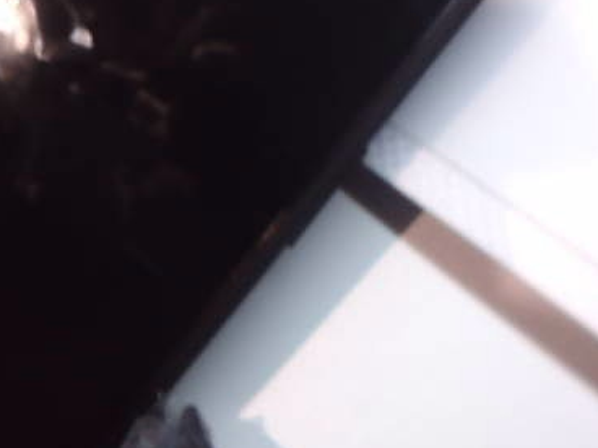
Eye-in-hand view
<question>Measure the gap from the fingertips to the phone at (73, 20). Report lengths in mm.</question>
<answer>63</answer>
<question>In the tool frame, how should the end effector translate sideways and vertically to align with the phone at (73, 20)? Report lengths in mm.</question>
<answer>19 to the left, 34 up</answer>
